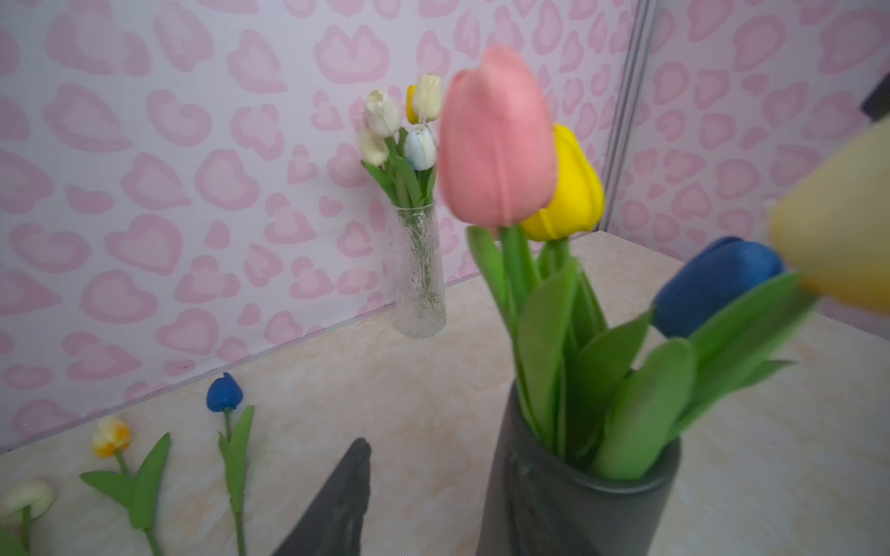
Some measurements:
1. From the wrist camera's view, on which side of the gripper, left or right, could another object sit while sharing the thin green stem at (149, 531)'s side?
left
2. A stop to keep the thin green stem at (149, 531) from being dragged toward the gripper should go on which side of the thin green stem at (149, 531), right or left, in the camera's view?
right
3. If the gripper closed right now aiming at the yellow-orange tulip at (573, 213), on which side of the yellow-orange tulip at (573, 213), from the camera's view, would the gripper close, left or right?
left
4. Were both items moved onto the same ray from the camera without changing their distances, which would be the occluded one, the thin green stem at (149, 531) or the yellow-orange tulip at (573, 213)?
the thin green stem
